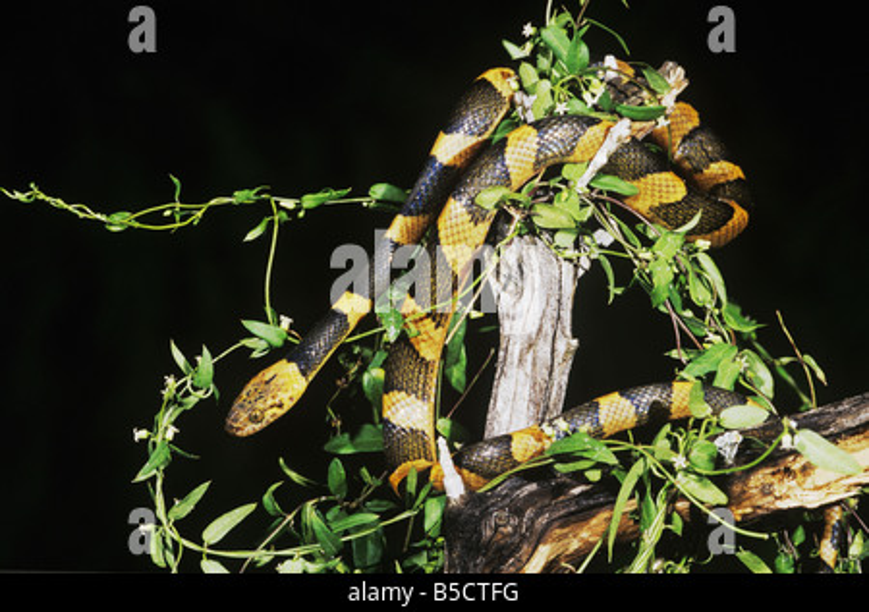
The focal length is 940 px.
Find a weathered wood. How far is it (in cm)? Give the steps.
Position in the image: (532, 334)
Edge pixels: (522, 427), (539, 240)
Size in pixels = √((539 − 522)² + (427 − 240)²) = 188 px
Physical size ≈ 8.8 cm
Depth = focal length × physical size / size in pixels = 940 × 8.8 / 188 = 44.0 cm
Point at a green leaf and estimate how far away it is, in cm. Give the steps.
Position in the image: (622, 500)
Edge pixels: (609, 556), (638, 460)
Size in pixels = √((638 − 609)² + (556 − 460)²) = 100 px
Physical size ≈ 3.9 cm
Depth = focal length × physical size / size in pixels = 940 × 3.9 / 100 = 36.7 cm
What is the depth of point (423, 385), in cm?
44.4
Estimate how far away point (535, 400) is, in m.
0.44
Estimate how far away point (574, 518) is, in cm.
38.2
